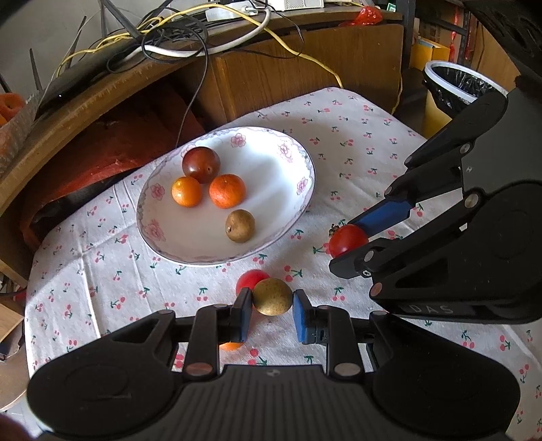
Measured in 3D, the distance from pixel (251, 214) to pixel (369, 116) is 23.5 centimetres.
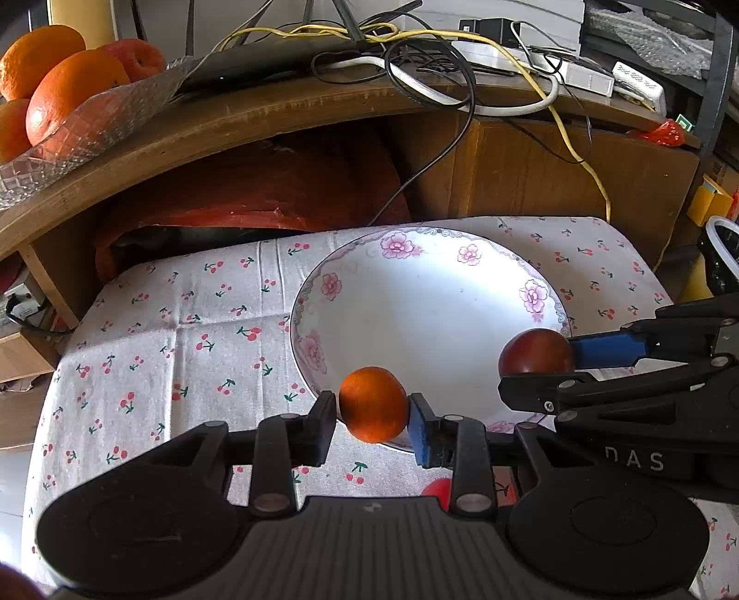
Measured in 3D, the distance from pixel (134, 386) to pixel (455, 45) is 58.5 centimetres.
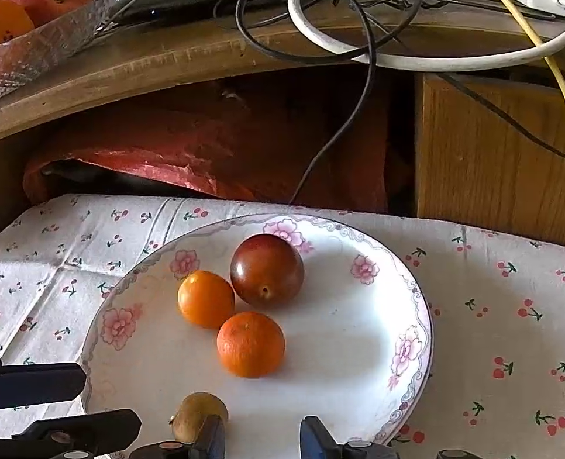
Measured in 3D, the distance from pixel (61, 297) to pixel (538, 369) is 32.2 centimetres.
